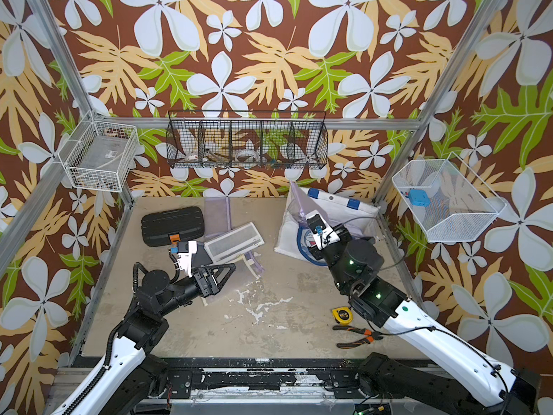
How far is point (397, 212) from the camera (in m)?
1.134
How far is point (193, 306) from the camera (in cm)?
91.2
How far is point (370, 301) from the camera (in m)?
0.509
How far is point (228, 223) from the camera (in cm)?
112.3
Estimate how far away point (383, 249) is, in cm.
106.6
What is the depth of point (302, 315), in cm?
89.2
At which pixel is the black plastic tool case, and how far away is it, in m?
(175, 226), 1.071 m
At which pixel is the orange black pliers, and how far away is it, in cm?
(369, 336), 84.2 cm
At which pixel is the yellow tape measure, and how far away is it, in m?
(340, 317), 0.854 m
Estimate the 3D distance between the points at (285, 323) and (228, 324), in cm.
19.2
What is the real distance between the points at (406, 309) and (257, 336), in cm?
48.6
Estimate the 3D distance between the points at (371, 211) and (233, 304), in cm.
57.7
